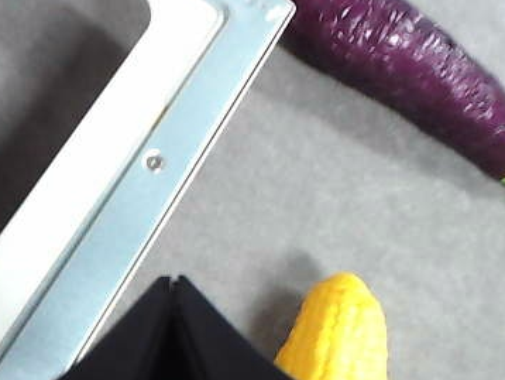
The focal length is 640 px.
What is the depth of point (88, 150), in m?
0.209
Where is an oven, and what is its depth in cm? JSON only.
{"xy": [133, 212], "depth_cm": 20.7}
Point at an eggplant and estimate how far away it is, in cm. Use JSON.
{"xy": [412, 72], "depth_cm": 28.5}
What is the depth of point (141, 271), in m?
0.256
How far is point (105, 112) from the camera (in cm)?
21.4
